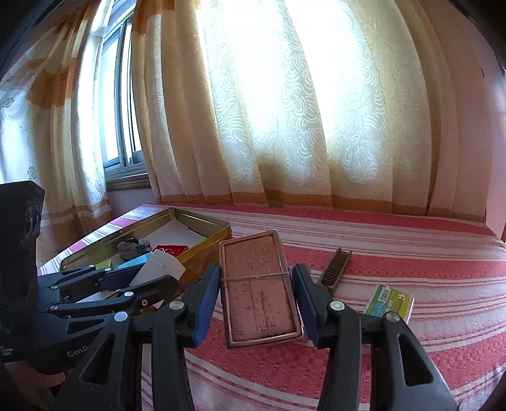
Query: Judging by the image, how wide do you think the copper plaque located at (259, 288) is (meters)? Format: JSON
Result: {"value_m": 0.041}
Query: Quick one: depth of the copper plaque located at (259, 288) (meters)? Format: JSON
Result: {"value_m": 0.107}
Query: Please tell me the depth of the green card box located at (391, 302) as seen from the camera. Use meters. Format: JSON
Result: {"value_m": 0.150}
